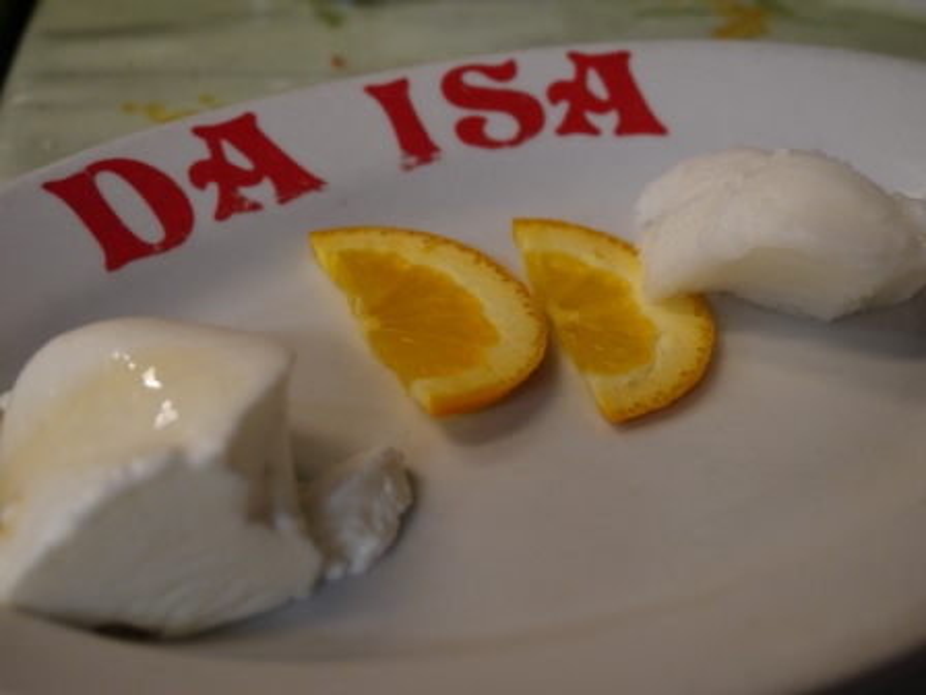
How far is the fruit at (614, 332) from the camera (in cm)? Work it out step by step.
Opposite edges: (520, 218), (639, 416)
Real size: about 5.6 cm
Size in pixels = sqrt((639 - 520)^2 + (416 - 218)^2) = 231 px
Focal length: about 1390 px
Depth = focal length * real size / size in pixels = 1390 * 5.6 / 231 = 33.7 cm
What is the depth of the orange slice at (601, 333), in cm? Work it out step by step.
Opposite edges: (542, 219), (658, 410)
Real size: about 5.4 cm
Size in pixels = sqrt((658 - 542)^2 + (410 - 219)^2) = 223 px
Depth = focal length * real size / size in pixels = 1390 * 5.4 / 223 = 33.7 cm
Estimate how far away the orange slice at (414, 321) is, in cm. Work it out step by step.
Opposite edges: (365, 226), (477, 409)
Real size: about 5.1 cm
Size in pixels = sqrt((477 - 365)^2 + (409 - 226)^2) = 215 px
Depth = focal length * real size / size in pixels = 1390 * 5.1 / 215 = 33.0 cm
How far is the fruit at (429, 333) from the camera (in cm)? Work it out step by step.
Opposite edges: (359, 226), (476, 409)
Real size: about 5.2 cm
Size in pixels = sqrt((476 - 359)^2 + (409 - 226)^2) = 217 px
Depth = focal length * real size / size in pixels = 1390 * 5.2 / 217 = 33.3 cm
